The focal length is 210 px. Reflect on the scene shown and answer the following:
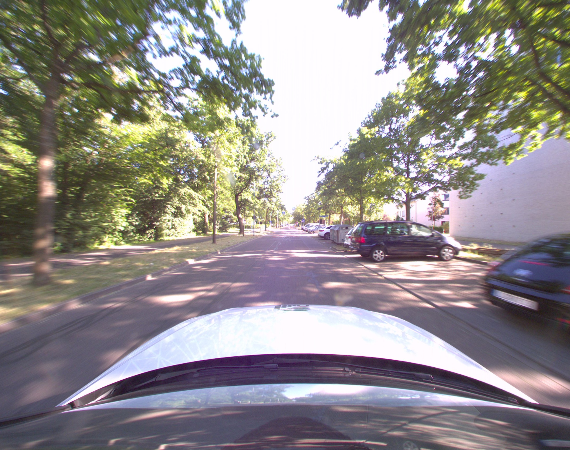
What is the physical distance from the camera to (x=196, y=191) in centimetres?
2550

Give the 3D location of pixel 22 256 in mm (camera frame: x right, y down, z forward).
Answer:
(-12447, 1510, 9982)

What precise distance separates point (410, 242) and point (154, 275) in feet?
32.3

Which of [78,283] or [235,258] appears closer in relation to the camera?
[78,283]

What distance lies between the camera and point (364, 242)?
9.03m

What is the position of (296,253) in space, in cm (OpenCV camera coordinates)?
(41, 160, 1170)

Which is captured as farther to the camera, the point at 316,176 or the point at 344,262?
the point at 316,176

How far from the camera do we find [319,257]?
33.9 feet

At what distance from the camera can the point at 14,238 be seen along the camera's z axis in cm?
1117

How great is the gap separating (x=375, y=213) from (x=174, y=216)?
63647mm

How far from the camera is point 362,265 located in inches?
329

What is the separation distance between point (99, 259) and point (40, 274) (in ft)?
9.95

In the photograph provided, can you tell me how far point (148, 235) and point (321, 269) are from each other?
25.8 meters

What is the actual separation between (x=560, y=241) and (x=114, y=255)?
1471 cm

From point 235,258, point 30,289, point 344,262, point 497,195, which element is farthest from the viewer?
point 497,195

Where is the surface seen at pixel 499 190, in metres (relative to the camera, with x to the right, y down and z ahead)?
(19.92, -3.06, 20.14)

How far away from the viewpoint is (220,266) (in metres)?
8.59

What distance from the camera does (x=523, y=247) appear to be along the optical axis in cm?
348

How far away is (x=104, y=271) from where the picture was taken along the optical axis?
6.94 m

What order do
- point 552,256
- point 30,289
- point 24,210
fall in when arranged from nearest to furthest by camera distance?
point 552,256 < point 30,289 < point 24,210

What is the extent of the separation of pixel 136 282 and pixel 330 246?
11.9m

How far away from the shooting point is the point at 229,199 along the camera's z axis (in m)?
48.4

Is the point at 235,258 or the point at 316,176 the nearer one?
the point at 235,258
